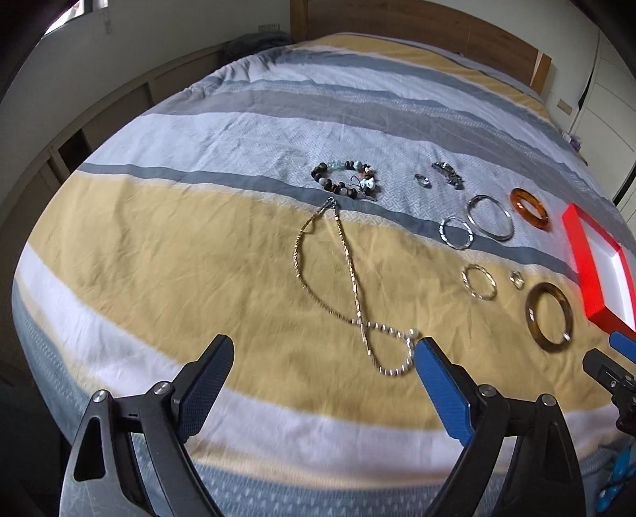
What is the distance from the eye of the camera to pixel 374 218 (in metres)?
0.23

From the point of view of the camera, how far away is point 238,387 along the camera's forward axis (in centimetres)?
14.6

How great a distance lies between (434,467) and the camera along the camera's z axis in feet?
0.38

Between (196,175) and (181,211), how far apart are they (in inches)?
2.45

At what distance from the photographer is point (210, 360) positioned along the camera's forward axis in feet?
0.27

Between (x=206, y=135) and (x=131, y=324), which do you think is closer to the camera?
(x=131, y=324)

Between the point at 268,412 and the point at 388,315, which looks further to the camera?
the point at 388,315

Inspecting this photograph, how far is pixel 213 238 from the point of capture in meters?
0.20

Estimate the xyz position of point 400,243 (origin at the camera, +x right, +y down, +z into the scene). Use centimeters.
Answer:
(6.8, -2.4, 21.0)

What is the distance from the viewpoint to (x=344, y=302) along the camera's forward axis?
18.4 cm

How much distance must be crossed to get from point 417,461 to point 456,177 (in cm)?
32.1

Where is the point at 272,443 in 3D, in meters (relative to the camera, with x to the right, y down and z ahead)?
(-0.032, 0.110, 0.126)

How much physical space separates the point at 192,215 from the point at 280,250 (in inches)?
4.06

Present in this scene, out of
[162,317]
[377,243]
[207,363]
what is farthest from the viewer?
[377,243]

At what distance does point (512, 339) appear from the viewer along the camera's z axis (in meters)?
0.16

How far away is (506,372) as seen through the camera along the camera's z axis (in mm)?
145

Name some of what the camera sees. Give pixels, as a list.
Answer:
- gold chain necklace (350, 294)

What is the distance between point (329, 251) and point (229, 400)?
5.50 inches
